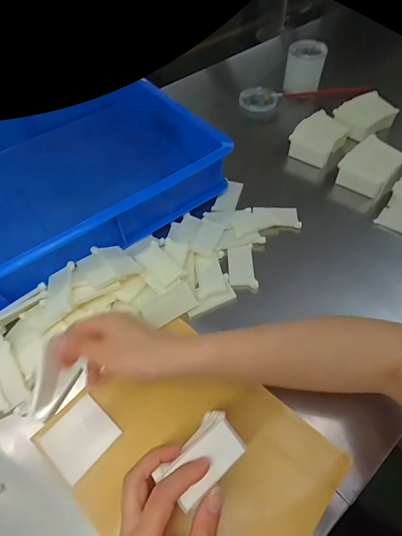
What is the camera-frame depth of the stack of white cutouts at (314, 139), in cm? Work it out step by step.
Opposite edges: (324, 110), (289, 157)
Actual span across the line of sight ~ 11.1 cm
Span in pixels = sqrt((324 - 289)**2 + (157 - 110)**2) = 59 px
Focal length ~ 330 px
Distance from the camera = focal length * actual span / span in pixels = 330 * 11.1 / 59 = 62.1 cm
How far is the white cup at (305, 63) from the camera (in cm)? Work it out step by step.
Opposite edges: (305, 39), (305, 92)
Actual span across the line of sight ~ 12.6 cm
Span in pixels = 92 - 39 = 53 px
Distance from the camera = focal length * actual span / span in pixels = 330 * 12.6 / 53 = 78.5 cm
